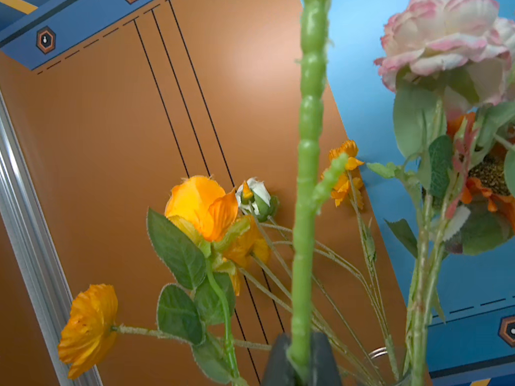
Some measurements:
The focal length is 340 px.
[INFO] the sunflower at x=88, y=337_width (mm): 41
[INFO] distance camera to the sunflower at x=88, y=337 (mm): 248
